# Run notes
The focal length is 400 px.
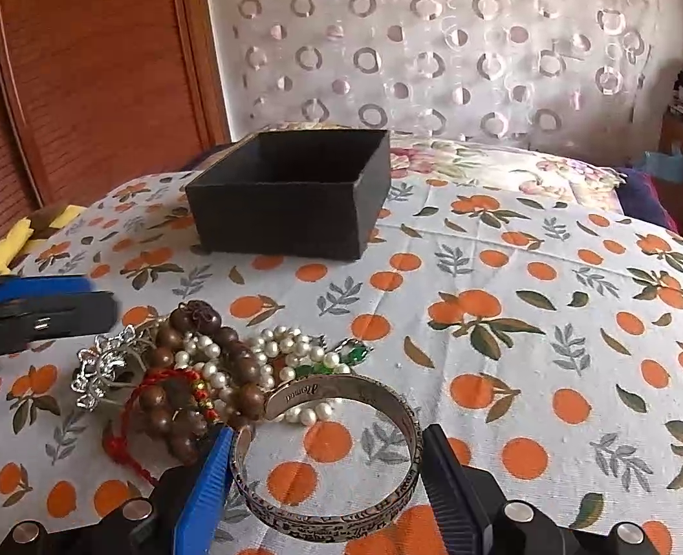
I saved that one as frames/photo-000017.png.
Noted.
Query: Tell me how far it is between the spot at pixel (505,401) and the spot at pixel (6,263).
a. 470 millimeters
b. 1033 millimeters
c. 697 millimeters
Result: c
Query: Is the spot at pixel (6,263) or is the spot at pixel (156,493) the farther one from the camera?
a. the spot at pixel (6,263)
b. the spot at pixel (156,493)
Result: a
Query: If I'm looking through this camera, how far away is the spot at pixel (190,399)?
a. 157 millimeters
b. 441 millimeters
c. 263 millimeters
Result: a
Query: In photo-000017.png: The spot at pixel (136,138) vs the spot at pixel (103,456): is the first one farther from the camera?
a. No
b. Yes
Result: b
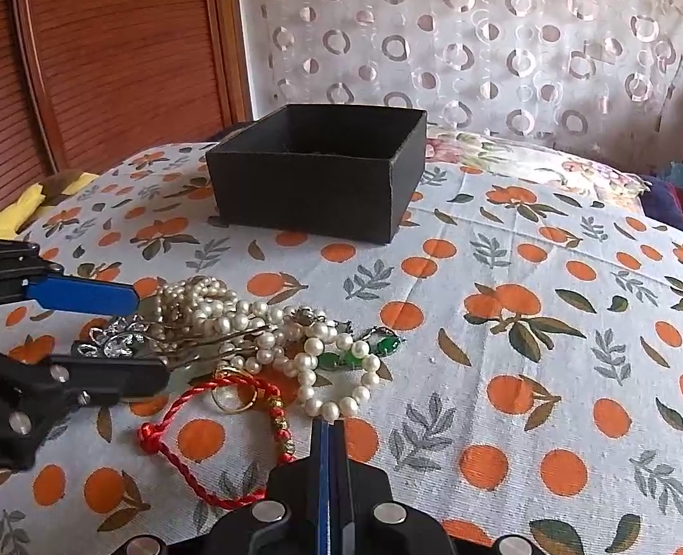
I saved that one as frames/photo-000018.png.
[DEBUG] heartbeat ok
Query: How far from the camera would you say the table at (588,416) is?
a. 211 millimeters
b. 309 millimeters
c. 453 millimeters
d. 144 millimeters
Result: d
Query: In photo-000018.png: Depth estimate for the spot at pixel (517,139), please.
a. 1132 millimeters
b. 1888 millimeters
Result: b
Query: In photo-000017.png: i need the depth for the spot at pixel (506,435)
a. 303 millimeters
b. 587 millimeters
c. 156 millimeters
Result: c
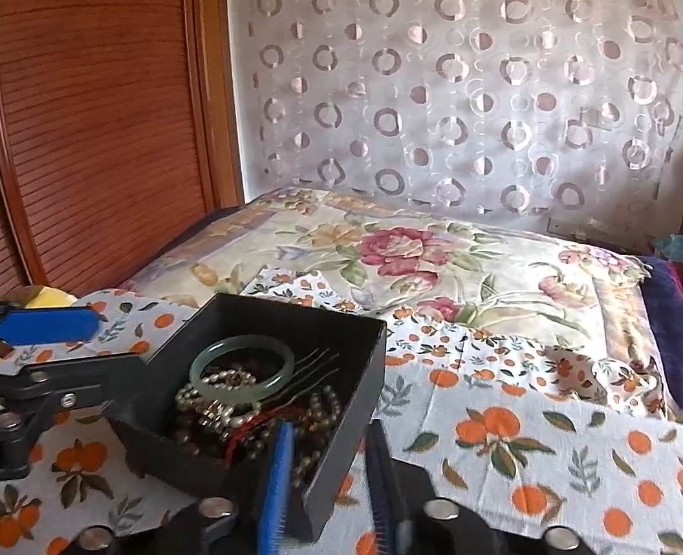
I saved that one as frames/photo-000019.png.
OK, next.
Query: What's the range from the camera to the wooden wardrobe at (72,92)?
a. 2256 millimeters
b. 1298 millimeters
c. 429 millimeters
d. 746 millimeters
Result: d
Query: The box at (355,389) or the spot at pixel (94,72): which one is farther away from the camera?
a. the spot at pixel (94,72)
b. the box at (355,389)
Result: a
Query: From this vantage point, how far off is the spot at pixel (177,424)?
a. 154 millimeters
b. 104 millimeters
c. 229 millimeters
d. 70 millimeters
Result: c
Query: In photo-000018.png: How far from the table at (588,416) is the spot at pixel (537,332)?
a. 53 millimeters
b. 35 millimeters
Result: a
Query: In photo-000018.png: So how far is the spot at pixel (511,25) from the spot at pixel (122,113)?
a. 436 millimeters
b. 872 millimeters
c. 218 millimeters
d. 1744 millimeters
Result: d
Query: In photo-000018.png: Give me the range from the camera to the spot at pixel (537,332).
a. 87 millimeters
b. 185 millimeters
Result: b
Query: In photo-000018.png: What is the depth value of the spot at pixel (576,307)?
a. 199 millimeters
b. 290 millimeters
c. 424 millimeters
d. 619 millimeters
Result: a
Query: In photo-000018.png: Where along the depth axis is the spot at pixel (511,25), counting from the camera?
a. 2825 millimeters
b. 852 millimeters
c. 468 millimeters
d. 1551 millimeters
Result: d
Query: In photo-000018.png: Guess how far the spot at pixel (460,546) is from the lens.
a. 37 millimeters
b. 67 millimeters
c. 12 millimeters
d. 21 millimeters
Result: b
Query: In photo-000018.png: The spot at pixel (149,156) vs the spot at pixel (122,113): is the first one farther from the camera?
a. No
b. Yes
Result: a
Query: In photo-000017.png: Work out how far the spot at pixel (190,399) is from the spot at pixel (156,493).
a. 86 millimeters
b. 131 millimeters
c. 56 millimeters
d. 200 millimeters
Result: a
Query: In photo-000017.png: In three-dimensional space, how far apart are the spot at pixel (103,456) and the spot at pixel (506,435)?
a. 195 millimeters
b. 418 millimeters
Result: a
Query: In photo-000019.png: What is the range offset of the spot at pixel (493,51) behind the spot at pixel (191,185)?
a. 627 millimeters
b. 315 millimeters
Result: b
